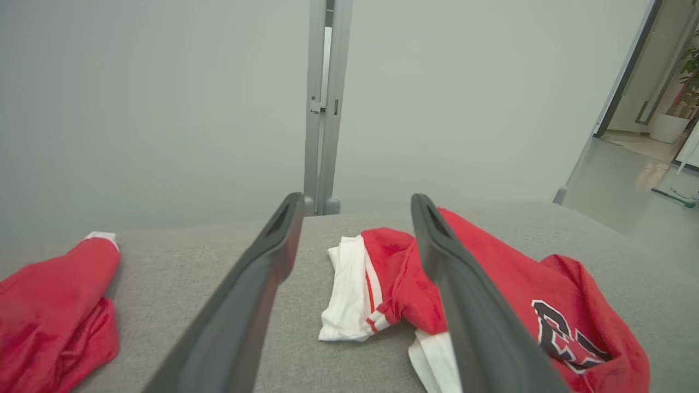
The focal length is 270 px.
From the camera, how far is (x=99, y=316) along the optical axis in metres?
0.210

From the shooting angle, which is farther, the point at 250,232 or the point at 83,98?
the point at 83,98

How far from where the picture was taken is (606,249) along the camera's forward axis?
43.1cm

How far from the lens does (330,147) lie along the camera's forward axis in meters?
0.672

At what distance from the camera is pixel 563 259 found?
320mm

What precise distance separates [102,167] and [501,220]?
2.626ft

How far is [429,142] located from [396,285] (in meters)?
0.593

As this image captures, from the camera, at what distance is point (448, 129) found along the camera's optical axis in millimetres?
749

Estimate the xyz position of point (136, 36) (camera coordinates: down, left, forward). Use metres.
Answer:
(-0.274, 0.384, 0.461)

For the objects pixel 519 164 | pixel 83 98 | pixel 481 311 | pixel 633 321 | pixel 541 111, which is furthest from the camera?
pixel 519 164

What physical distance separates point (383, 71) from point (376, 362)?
0.584m

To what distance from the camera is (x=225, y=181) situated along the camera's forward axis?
63.6cm

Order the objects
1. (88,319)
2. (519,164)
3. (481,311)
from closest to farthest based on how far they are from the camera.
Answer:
(481,311), (88,319), (519,164)

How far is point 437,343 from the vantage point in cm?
20.6

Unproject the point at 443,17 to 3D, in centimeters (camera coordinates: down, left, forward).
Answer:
(-39.4, -21.9, 60.5)

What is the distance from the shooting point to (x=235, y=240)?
34.9 cm

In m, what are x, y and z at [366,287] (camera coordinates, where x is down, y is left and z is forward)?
(0.102, -0.018, 0.272)

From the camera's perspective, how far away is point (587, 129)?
92.1 cm

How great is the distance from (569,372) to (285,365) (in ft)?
0.763

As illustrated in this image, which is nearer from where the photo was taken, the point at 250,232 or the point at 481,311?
the point at 481,311

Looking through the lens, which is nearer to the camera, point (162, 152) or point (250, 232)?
point (250, 232)

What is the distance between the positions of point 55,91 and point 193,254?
0.461 m

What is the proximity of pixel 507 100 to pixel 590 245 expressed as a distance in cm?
48.4
